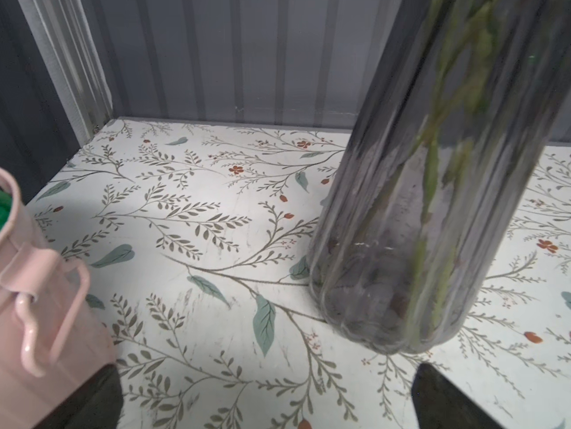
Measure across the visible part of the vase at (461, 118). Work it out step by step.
Actual size ≈ 6.7 cm
Edge pixels: (375, 73), (537, 159)
Apparent size = √((537 − 375)² + (159 − 73)²) = 183 px
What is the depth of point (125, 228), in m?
0.262
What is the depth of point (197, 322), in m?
0.201
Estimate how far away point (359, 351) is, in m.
0.187
